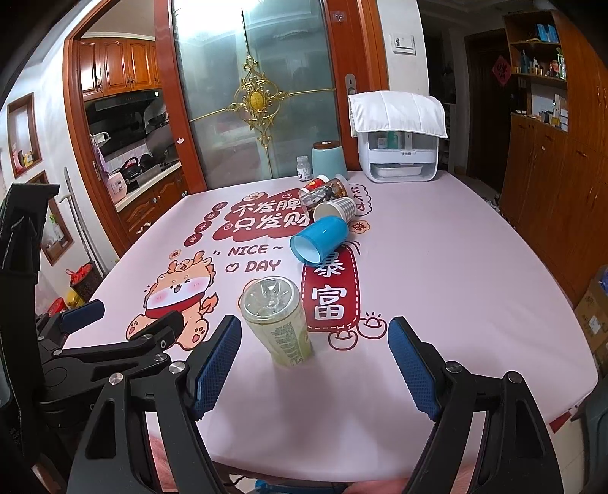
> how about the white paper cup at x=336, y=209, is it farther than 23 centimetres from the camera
Yes
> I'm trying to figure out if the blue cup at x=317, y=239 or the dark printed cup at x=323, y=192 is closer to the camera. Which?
The blue cup, by the look of it.
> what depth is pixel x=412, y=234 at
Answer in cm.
47.2 centimetres or so.
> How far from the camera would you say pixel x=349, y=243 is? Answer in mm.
Pixel x=349, y=243 sits about 475 millimetres away.
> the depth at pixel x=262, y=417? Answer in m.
Depth: 0.226 metres.
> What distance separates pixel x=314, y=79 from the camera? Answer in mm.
I'd estimate 668 millimetres.
